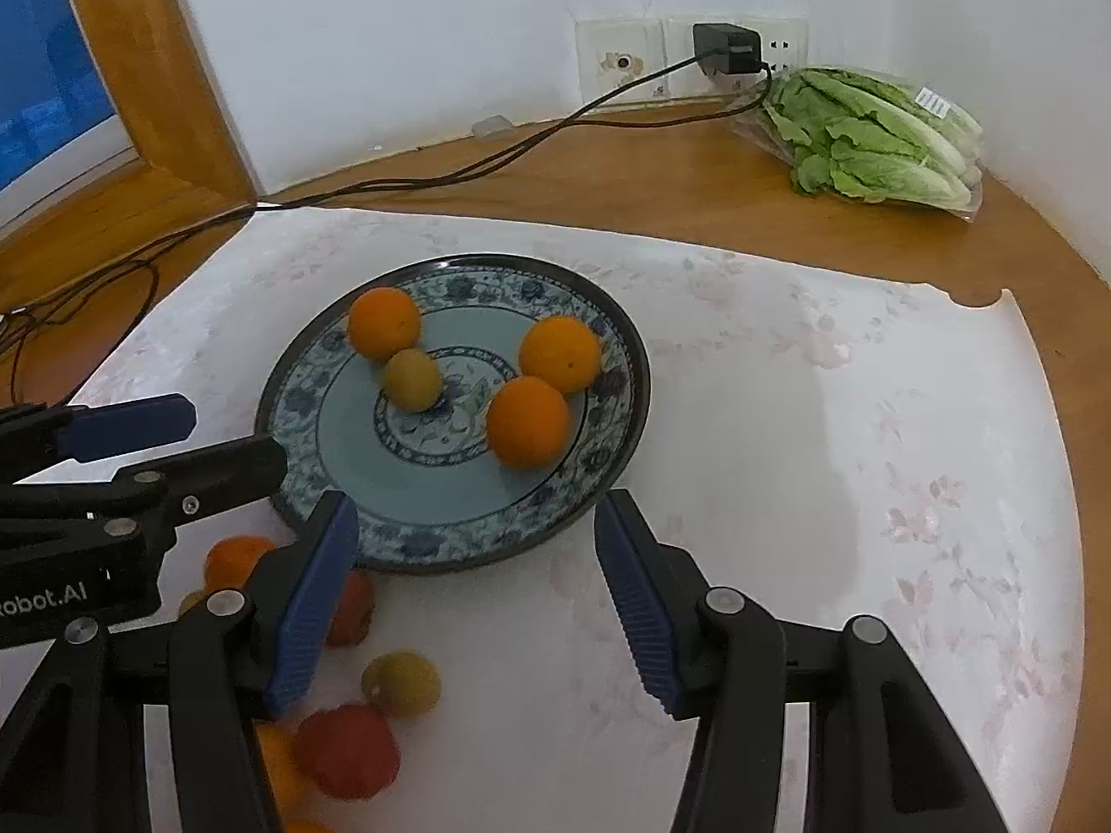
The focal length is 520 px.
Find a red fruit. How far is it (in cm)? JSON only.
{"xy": [344, 750], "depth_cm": 12.0}
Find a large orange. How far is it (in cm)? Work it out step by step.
Pixel: (527, 414)
Edge pixels: (508, 465), (546, 382)
Size in the image = sqrt((546 - 508)**2 + (465 - 382)**2) = 91 px
Real size ~ 3.4 cm
Depth = focal length * real size / size in the image = 520 * 3.4 / 91 = 19.4 cm
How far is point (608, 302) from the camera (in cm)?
23.7
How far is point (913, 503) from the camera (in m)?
0.151
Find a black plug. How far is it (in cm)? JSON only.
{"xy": [723, 49], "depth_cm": 34.3}
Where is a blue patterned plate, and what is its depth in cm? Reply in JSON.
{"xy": [437, 502], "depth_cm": 19.9}
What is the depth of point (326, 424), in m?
0.236
